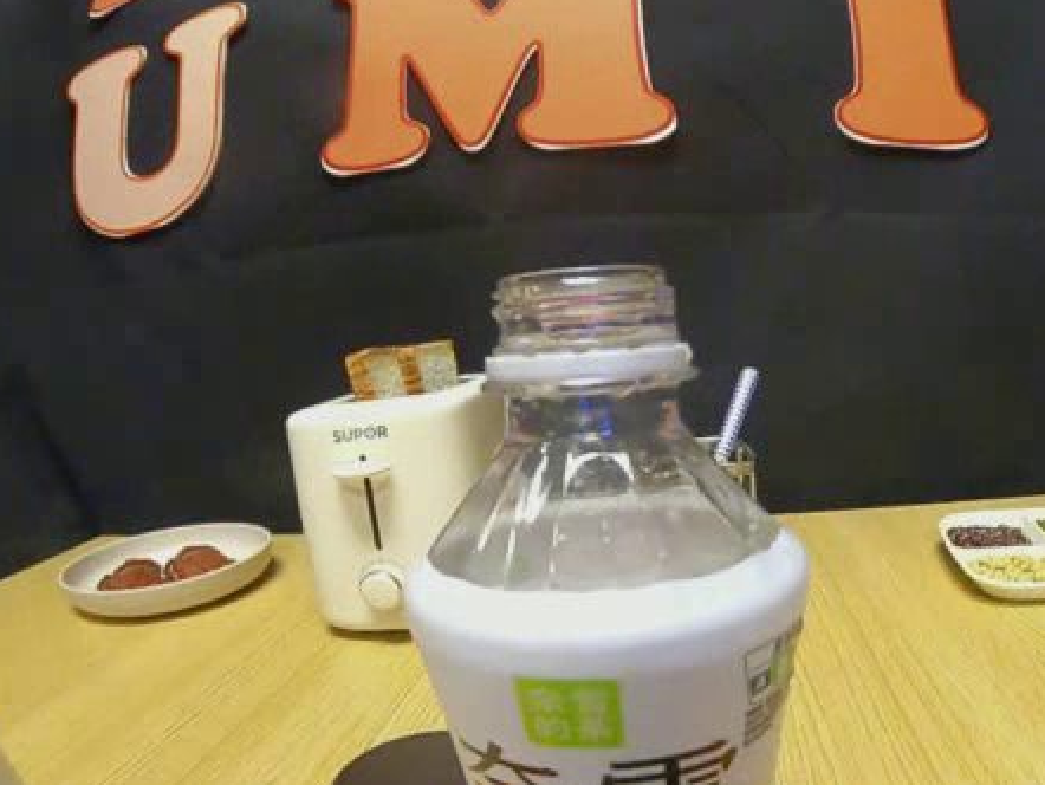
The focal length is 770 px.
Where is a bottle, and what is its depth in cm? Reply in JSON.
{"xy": [611, 573], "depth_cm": 8.8}
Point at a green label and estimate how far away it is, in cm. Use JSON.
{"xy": [570, 710], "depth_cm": 8.7}
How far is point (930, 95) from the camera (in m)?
0.55
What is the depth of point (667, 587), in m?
0.09
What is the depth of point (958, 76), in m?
0.54
